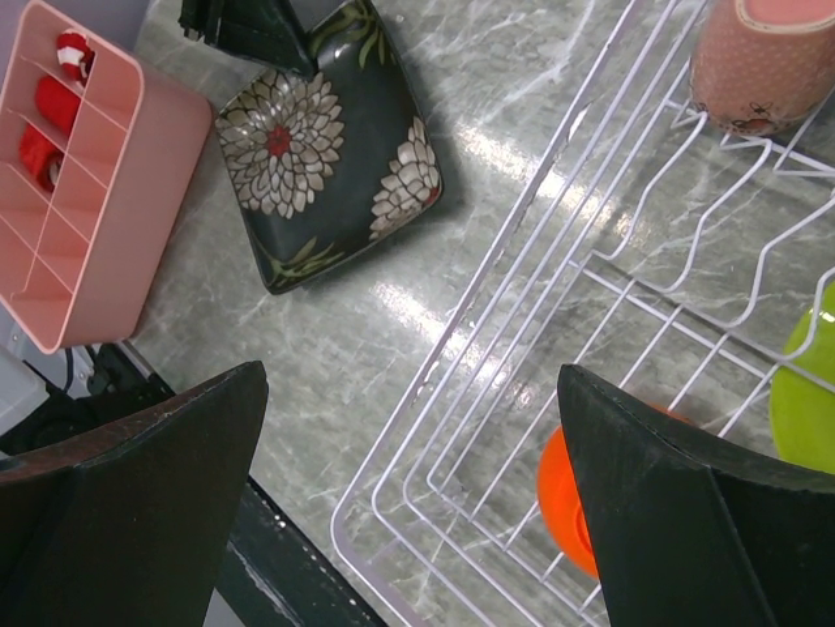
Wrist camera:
**Question:** Considering only straight-line distance, is the lime green plate near (801, 404) within 40 cm of the gripper's fingertips? Yes or no?
**Answer:** Yes.

**Question:** With the lime green plate near (801, 404) as the destination, does the black floral square plate near (332, 162) travel closer to the camera or farther from the camera?
**Answer:** Closer.

**Question:** The black floral square plate near (332, 162) stays where it is. Does the lime green plate near (801, 404) need to be moved left or right to reach it?
**Answer:** Left.

**Question:** Vertically in the image, from the lime green plate near (801, 404) to the black floral square plate near (332, 162): up or down?
**Answer:** Up.

